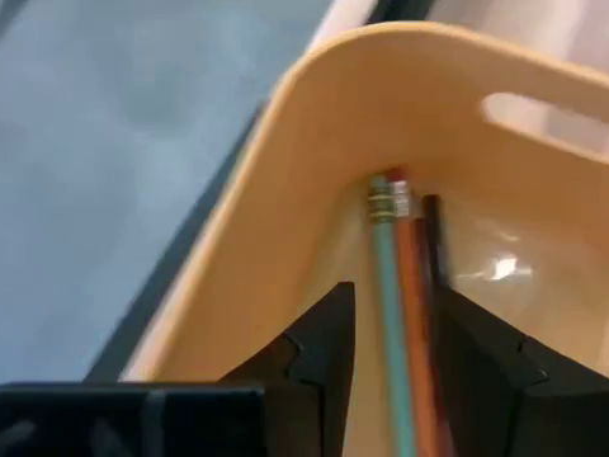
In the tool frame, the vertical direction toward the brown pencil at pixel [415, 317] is down.
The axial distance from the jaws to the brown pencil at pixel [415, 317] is 36 millimetres.
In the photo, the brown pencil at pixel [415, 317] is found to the right of the gripper.
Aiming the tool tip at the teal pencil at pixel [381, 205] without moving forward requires 2 millimetres left and 11 millimetres up.
